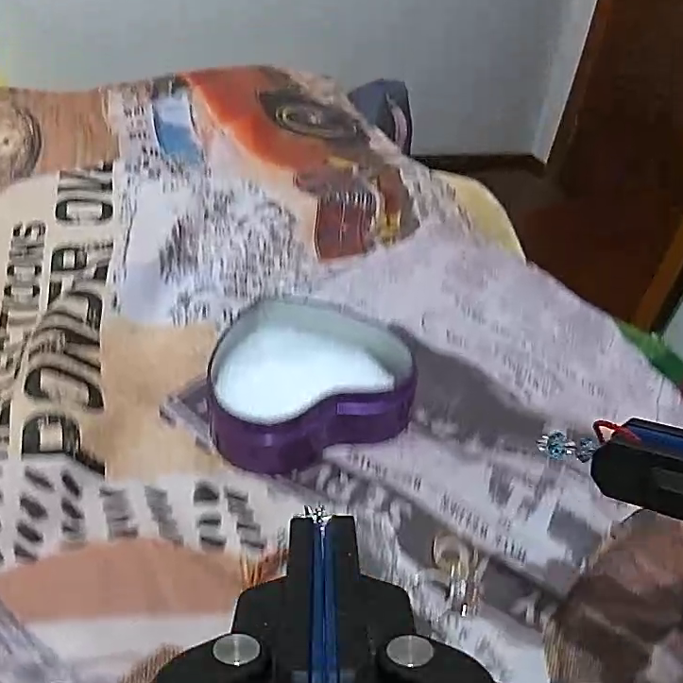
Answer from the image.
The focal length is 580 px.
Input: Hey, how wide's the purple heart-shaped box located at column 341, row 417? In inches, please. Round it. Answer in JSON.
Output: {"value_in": 4}
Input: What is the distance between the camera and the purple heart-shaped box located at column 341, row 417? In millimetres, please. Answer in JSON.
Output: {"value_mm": 267}
